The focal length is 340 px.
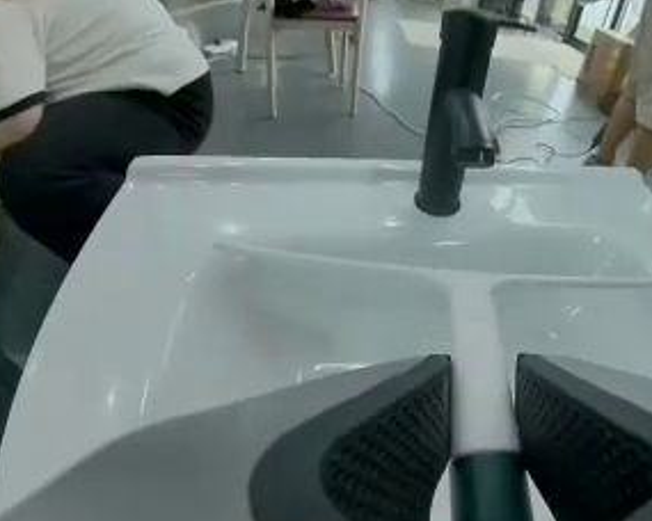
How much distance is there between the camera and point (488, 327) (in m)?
0.12

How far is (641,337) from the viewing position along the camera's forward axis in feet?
0.74

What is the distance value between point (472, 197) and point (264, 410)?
290mm

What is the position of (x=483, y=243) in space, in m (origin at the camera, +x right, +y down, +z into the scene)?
(0.136, -0.012, 0.288)

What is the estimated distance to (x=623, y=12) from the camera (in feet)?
6.20

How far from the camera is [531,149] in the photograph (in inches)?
48.93

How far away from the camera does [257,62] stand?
1.84 meters

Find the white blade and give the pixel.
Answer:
[444,273]

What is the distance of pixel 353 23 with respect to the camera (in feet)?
3.75

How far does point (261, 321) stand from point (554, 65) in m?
3.13

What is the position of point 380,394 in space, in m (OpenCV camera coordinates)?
(0.012, 0.034, 0.088)

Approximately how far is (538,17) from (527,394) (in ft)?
16.12

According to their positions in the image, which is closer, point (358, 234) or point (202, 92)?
point (358, 234)

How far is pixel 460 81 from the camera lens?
20.7cm

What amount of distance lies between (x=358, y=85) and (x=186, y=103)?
835 mm

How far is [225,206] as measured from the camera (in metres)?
0.33

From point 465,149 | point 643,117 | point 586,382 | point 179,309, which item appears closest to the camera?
point 586,382

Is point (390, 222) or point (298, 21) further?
point (298, 21)
